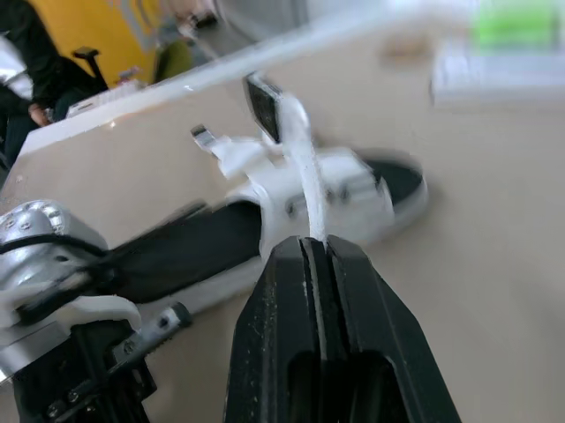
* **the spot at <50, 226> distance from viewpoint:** 0.22 metres.
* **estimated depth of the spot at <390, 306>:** 0.07 metres.
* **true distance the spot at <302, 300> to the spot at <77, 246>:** 0.20 metres.
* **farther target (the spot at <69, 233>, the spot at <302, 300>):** The spot at <69, 233>.
